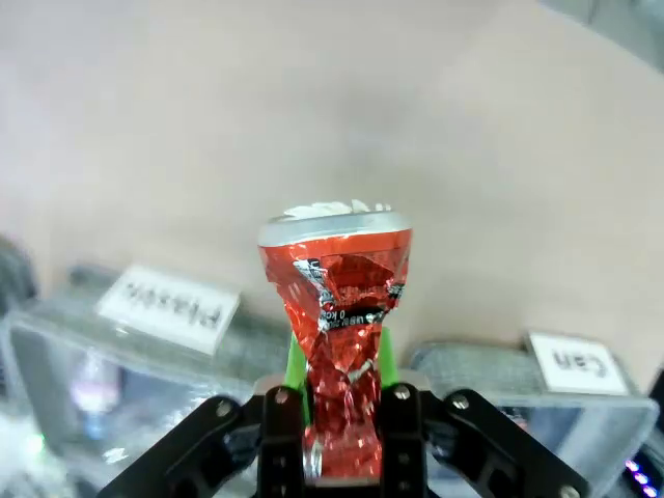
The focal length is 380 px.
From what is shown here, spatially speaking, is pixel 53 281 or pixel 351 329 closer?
pixel 351 329

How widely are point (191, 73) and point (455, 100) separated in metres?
0.225

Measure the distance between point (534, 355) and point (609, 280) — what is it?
11.9cm

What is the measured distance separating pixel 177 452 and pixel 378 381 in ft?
0.198

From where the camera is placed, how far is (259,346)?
301 mm

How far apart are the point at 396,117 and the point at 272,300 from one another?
0.190 m

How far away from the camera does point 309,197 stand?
12.03 inches

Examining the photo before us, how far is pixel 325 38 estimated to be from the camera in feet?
0.885

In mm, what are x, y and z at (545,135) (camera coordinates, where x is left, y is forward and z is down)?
(-187, 281, -108)

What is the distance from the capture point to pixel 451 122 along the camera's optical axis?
0.284m

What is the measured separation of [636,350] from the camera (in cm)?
33.4

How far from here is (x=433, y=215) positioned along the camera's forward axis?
0.305m

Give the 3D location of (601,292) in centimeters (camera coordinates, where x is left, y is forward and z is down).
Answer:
(-27.8, 31.7, 3.6)

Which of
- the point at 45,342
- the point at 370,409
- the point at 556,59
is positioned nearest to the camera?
the point at 370,409

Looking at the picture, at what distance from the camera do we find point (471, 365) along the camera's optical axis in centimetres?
29.4

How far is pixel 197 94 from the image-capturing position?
0.285 metres

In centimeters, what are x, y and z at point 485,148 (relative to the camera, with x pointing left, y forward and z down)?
(-12.8, 28.8, -9.1)

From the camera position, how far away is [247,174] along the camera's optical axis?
302 millimetres

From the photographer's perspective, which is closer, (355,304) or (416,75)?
(355,304)

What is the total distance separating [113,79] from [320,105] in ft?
0.657

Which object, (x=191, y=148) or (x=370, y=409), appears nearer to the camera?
(x=370, y=409)

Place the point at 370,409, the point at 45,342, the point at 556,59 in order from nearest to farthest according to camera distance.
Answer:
the point at 370,409 < the point at 556,59 < the point at 45,342

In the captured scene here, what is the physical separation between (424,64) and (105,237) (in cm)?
33.3
